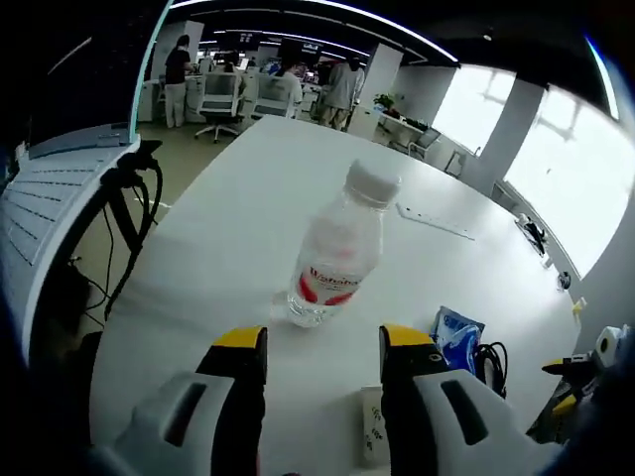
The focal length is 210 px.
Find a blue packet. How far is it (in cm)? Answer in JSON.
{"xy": [456, 332], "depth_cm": 20.5}
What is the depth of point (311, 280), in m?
0.149
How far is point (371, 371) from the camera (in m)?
0.192
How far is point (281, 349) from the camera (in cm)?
18.7
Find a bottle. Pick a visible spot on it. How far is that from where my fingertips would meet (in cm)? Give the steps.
Where the fingertips would meet: at (319, 317), depth ≈ 12.4 cm
Bottle: at (337, 253), depth ≈ 13.2 cm
Forward = object depth - fingertip depth = 13.2 - 12.4 = 0.8 cm
Right of the fingertips ≈ 1.2 cm
Down from the fingertips ≈ -4.0 cm
Total distance = √(forward² + right² + down²) = √(0.8² + 1.2² + (-4.0)²) = 4.3 cm
